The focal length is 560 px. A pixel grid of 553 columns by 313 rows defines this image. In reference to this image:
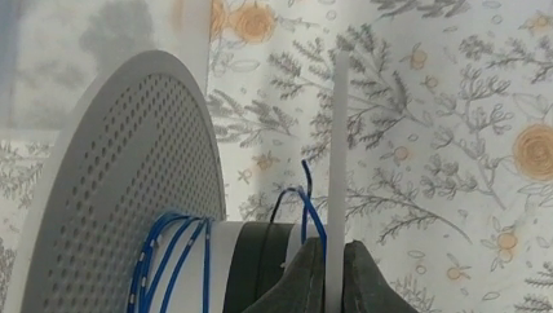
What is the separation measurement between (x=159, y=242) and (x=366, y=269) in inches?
3.48

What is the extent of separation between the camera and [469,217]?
1.220ft

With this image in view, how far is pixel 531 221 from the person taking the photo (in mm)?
365

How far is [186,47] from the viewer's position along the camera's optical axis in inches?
16.42

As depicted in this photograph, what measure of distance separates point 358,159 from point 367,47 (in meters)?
0.081

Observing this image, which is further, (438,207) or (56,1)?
(56,1)

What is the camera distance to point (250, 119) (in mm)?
404

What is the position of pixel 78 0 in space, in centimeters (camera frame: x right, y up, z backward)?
(-14.4, 11.4, -43.5)

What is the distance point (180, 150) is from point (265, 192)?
0.198m

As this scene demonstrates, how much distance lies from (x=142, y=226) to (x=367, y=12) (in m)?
0.276

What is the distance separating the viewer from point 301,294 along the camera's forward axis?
0.334 feet

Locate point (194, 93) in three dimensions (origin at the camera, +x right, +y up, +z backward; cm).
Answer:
(-3.0, 2.3, -21.4)

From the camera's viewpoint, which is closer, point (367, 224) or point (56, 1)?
point (367, 224)

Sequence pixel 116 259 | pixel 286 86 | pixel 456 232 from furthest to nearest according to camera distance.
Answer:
pixel 286 86, pixel 456 232, pixel 116 259

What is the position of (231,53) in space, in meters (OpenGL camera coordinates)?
(-0.031, 0.073, -0.412)

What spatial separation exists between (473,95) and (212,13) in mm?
196

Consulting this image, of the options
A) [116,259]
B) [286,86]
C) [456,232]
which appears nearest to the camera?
[116,259]

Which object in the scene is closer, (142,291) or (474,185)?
(142,291)

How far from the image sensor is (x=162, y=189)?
0.189m

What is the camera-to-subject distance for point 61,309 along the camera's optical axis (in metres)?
0.133

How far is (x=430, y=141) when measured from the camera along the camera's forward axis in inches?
15.04

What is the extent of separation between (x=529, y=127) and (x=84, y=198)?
0.320m

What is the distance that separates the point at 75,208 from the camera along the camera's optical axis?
13.9cm
